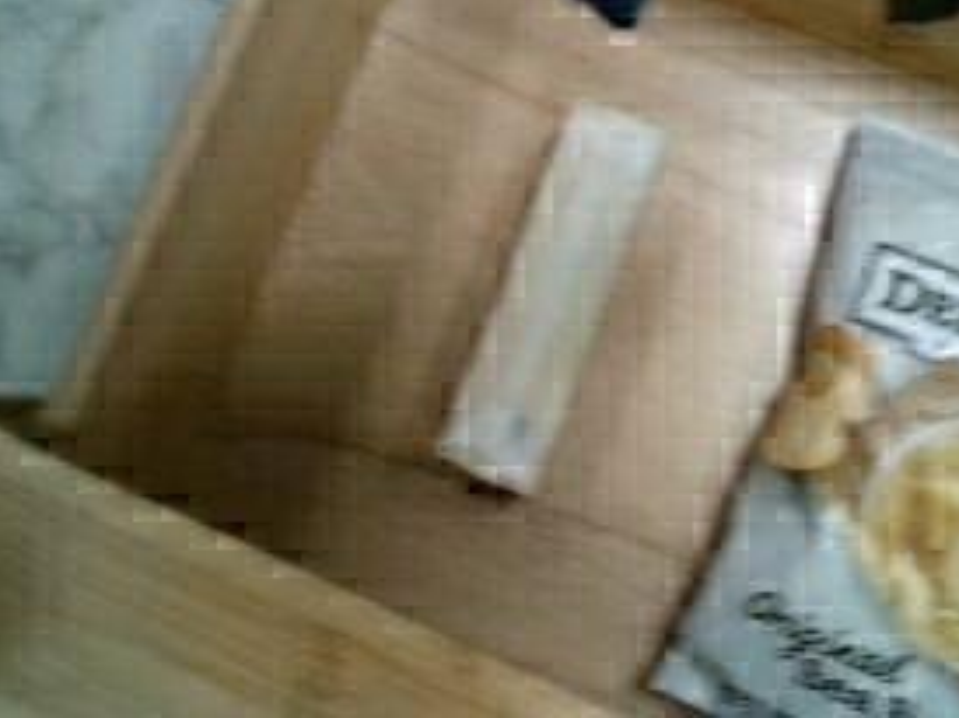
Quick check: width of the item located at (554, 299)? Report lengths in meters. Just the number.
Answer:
0.030
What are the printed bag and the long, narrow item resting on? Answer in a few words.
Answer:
The bottom of a wooden drawer or box
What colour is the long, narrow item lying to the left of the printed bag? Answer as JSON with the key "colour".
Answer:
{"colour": "white"}
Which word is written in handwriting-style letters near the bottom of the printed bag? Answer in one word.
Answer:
Original
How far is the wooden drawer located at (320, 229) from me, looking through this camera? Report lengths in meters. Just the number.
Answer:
0.358
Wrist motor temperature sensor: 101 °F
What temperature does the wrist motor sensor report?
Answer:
The wrist motor sensor reports 101 °F.
